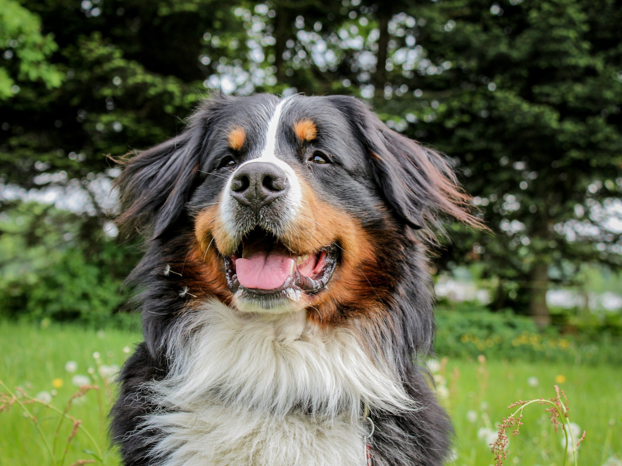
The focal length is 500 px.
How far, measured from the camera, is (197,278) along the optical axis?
95.6 inches

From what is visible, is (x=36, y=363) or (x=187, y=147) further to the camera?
(x=36, y=363)

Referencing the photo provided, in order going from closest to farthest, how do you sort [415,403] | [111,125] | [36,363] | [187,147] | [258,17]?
[415,403]
[187,147]
[36,363]
[111,125]
[258,17]

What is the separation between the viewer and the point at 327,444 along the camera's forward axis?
208 cm

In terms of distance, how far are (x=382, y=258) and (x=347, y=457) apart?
0.93 meters

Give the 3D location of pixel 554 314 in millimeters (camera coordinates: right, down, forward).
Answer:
(6051, 2034, 12424)

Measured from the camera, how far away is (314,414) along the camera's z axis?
7.04ft

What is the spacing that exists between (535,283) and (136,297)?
10673mm

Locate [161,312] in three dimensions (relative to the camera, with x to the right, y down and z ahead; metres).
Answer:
(-0.74, 0.39, 2.44)

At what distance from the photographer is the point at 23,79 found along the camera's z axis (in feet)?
30.3

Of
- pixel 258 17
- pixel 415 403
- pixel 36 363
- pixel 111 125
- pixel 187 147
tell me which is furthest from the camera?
pixel 258 17

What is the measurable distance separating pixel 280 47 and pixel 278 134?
973 cm

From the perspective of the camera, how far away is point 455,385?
378cm

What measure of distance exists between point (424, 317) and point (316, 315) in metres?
0.60

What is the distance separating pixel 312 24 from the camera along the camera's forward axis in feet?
37.7

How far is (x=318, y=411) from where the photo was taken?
2.17 metres

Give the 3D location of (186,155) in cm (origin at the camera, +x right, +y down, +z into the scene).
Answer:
(-69, -43, 272)

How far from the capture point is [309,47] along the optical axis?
39.4 ft

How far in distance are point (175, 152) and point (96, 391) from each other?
230cm

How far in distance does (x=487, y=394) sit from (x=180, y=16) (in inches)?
344

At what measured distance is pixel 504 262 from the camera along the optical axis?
1067 centimetres

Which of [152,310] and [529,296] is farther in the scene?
[529,296]

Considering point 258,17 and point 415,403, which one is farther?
point 258,17
